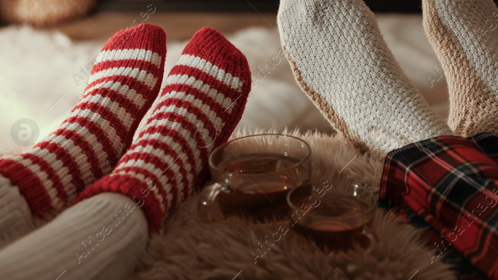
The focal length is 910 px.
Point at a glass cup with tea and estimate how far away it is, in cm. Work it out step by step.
Position in the image: (254, 177)
Edges: (200, 207), (309, 146)
Span in the image = √((309 - 200)² + (207 - 146)²) = 125 px
Real span ≈ 13.1 cm
Depth = focal length × real span / span in the image = 910 × 13.1 / 125 = 95.4 cm
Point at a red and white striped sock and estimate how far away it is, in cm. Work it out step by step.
Position in the image: (183, 128)
Edges: (137, 204), (233, 46)
Span in the image = √((233 - 137)² + (204 - 46)²) = 185 px
Real span ≈ 20.9 cm
Depth = focal length × real span / span in the image = 910 × 20.9 / 185 = 102.8 cm
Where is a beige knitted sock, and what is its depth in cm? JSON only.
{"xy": [350, 64], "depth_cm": 111.1}
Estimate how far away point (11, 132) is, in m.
1.454
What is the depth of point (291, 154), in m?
0.986
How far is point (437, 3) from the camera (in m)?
1.168
